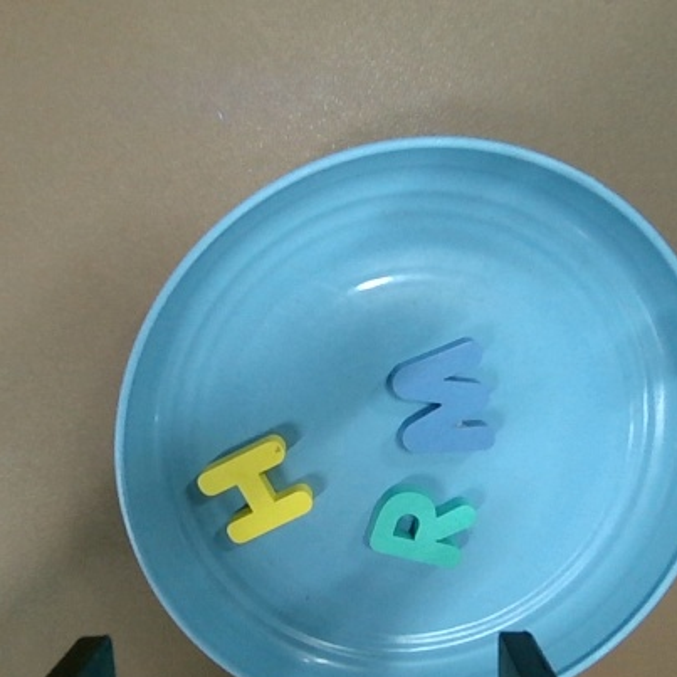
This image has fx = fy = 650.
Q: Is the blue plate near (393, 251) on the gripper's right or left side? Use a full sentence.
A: Compared with the jaws, the blue plate near (393, 251) is off to the right.
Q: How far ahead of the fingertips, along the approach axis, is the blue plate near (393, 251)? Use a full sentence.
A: Depth-wise, along the approach, the blue plate near (393, 251) lies in front of the fingers by 2.2 inches.
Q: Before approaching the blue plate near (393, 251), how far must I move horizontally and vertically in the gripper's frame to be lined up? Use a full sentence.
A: Aligning the claw with the blue plate near (393, 251) in the gripper's frame takes 1.0 inches to the right and 4.1 inches up.
